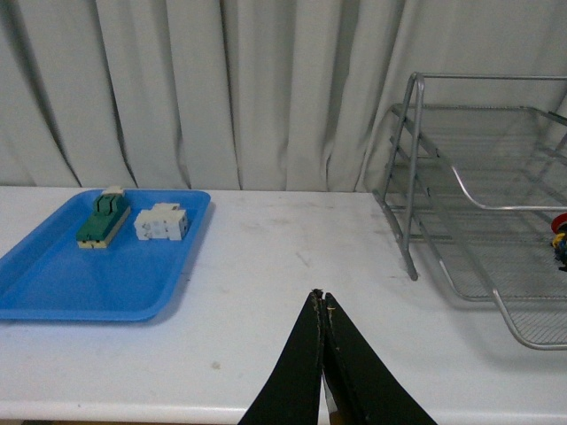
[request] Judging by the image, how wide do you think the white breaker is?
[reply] Around 8.3 cm across.
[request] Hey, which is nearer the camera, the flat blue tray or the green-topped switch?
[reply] Looks like the flat blue tray.
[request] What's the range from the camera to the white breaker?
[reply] Its depth is about 57.7 cm.
